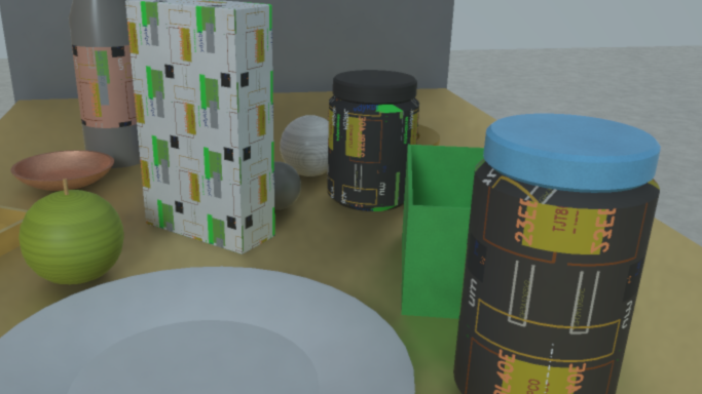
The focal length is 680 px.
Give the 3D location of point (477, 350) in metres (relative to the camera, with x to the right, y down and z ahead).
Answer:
(0.058, 0.071, 0.317)

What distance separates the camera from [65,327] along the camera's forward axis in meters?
0.365

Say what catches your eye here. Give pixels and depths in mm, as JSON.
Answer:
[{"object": "bowl", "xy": [63, 169], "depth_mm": 630}, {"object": "plate", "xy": [188, 382], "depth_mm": 337}, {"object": "jar", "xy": [553, 268], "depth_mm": 283}]

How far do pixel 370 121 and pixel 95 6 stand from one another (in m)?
0.275

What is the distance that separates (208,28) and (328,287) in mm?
183

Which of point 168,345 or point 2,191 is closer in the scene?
point 168,345

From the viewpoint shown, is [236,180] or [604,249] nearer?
[604,249]

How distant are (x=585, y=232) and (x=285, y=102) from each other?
688 millimetres

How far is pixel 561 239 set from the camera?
27.8cm

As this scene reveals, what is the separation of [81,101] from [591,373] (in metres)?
0.518

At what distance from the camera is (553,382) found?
0.301 metres

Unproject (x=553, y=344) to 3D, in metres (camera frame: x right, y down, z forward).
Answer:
(0.086, 0.063, 0.294)

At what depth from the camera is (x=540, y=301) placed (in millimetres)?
289

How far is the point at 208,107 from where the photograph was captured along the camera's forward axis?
18.03 inches

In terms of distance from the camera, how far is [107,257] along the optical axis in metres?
0.422

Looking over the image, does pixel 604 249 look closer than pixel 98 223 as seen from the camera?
Yes

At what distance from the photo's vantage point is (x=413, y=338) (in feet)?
1.283

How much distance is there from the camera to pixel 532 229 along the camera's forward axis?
0.922 feet
